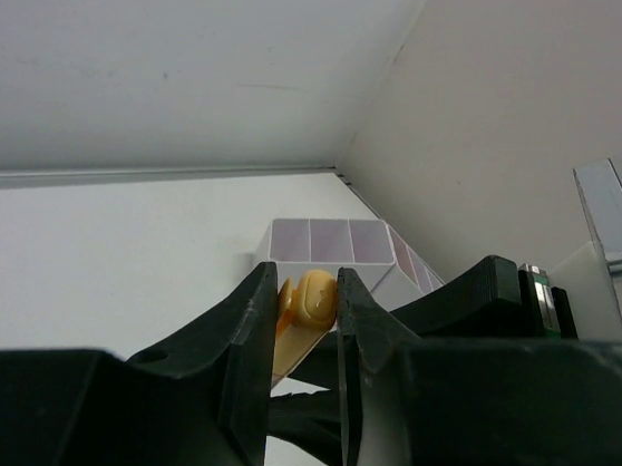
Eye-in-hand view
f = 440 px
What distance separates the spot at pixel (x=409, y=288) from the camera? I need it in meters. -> Estimated at 0.556 meters.
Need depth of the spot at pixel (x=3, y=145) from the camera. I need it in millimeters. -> Its depth is about 556 millimeters.
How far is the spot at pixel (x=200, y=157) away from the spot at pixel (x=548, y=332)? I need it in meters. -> The distance is about 0.704 meters.
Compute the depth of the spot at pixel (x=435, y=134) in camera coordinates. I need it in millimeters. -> Estimated at 881 millimeters.
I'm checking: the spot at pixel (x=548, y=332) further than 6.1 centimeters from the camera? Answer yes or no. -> yes
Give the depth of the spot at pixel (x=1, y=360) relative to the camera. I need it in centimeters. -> The camera is 3.5 centimeters from the spot at pixel (x=1, y=360).
